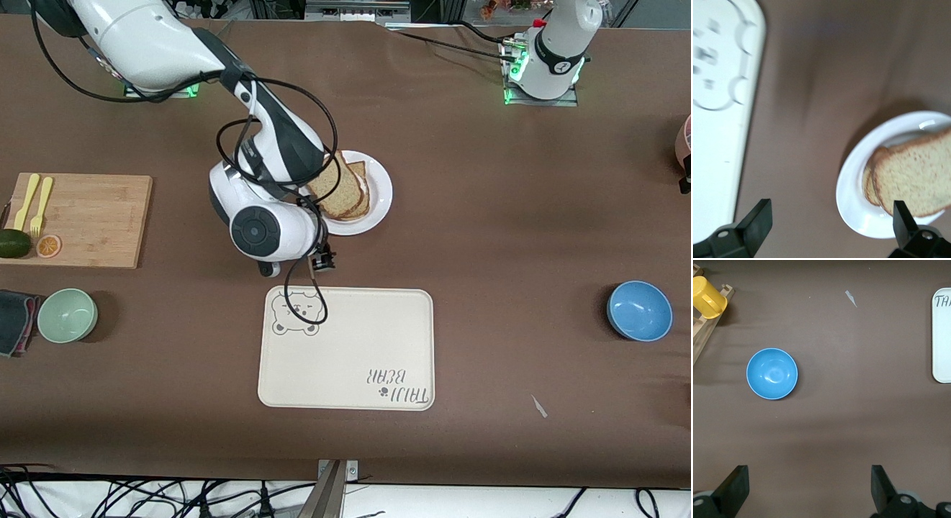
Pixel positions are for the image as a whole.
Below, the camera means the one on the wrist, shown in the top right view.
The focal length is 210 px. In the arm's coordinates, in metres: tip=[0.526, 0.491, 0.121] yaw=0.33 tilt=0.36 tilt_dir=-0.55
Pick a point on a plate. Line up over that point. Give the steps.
Plate: pixel (854, 207)
Going straight down, the gripper lands at: (816, 138)
Offset right in the image ≈ 0.049 m
Offset up in the image ≈ -0.113 m
Image right, in the arm's axes = (cos(yaw), sin(yaw)) = (cos(0.33), sin(0.33)) = (0.946, 0.324)
Image up, in the arm's axes = (-sin(yaw), cos(yaw)) = (-0.324, 0.946)
Move = offset right × image right + offset up × image up = 0.049 × (0.946, 0.324) + (-0.113) × (-0.324, 0.946) = (0.083, -0.091) m
New position = tip + move = (0.526, 0.491) + (0.083, -0.091) = (0.609, 0.400) m
Length of the move = √(0.083² + (-0.091)²) = 0.123 m
Lined up before the move (within 0.02 m)? 0.123 ≥ 0.02, so no
